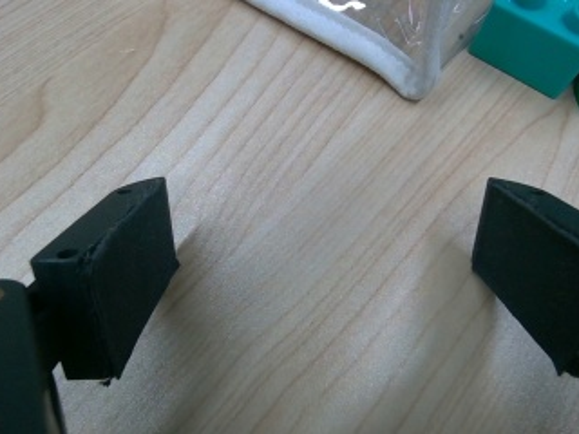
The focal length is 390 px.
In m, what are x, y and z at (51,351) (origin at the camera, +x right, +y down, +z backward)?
(-0.038, 0.022, -0.064)

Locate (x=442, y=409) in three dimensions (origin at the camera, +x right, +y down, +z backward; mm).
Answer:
(35, 44, -88)

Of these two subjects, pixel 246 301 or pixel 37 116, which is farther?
pixel 37 116

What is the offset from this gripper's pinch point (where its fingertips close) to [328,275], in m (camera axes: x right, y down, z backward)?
(0.002, 0.020, 0.007)

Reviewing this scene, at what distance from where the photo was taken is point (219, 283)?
10.1cm

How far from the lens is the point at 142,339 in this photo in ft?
0.314

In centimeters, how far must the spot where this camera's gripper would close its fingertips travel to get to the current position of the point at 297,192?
0.7

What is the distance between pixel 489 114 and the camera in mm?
121

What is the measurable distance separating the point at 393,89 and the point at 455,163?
0.032 meters

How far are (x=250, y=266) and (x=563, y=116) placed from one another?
10.8 centimetres

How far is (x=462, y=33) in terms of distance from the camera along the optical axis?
0.433 feet

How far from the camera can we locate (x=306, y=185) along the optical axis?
4.40 inches

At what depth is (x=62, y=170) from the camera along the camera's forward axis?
114 millimetres

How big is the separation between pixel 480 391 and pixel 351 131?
7.7cm

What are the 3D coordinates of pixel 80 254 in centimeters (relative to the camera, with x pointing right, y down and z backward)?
(-3.3, 0.6, -6.3)

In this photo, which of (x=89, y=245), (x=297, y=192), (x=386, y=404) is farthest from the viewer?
(x=297, y=192)

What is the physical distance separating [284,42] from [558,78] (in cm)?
8.7

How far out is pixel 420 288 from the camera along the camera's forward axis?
0.326 feet

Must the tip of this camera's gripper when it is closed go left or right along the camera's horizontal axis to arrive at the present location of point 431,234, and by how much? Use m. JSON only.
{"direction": "right", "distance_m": 0.031}

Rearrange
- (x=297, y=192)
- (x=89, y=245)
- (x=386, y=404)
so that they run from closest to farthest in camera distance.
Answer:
(x=89, y=245) → (x=386, y=404) → (x=297, y=192)

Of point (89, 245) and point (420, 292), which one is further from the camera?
point (420, 292)

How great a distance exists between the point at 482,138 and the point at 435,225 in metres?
0.034

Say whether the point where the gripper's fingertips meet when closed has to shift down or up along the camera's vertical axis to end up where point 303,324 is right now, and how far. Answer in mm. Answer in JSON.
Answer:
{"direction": "down", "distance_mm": 31}

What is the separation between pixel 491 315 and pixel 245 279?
2.46 inches

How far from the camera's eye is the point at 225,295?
0.099m

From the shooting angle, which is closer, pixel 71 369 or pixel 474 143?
pixel 71 369

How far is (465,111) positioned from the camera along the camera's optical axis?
0.399 ft
